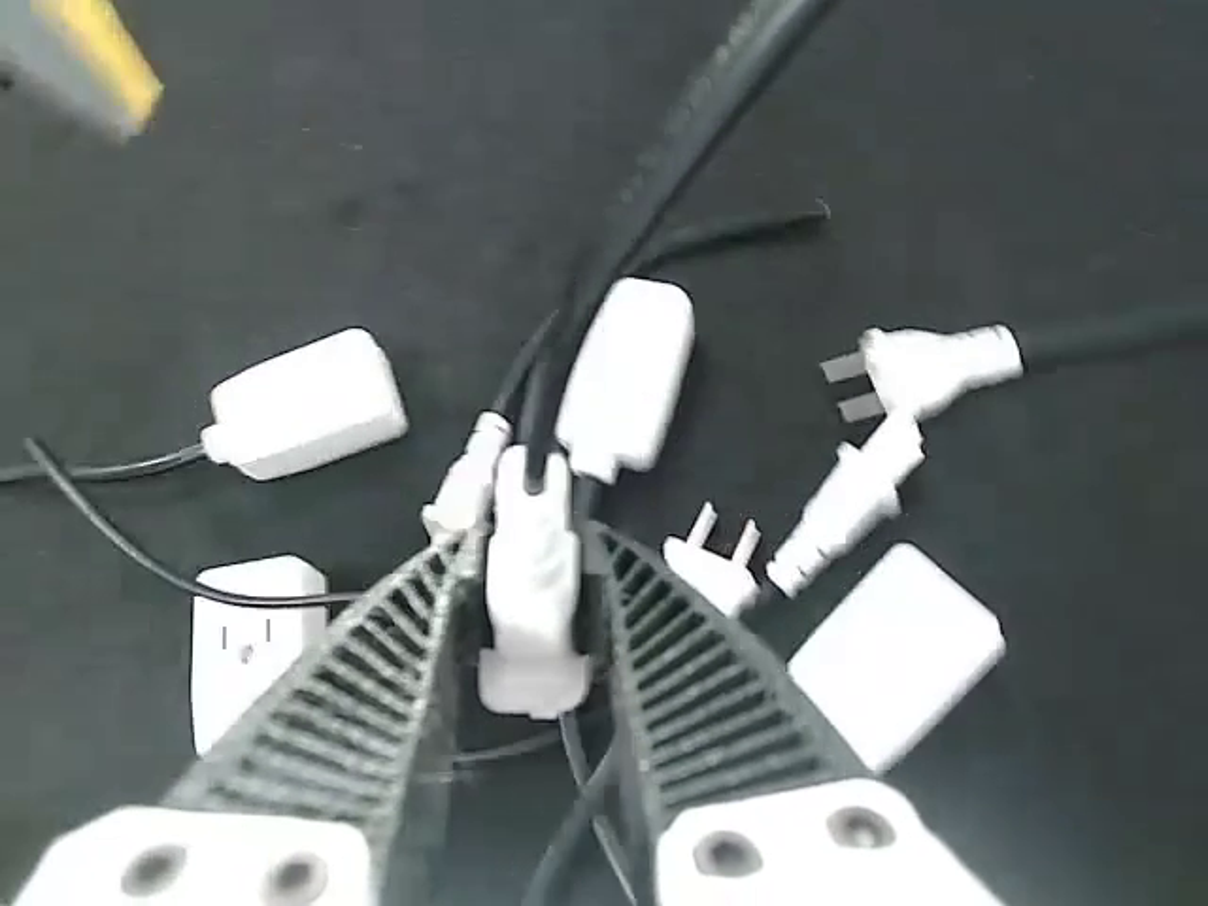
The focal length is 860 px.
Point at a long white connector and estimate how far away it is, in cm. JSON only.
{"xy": [527, 623], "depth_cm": 12.1}
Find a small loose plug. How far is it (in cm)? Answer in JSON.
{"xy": [465, 493], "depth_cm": 22.7}
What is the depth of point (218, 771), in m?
0.083
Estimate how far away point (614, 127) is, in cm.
28.8
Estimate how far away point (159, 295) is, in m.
0.293
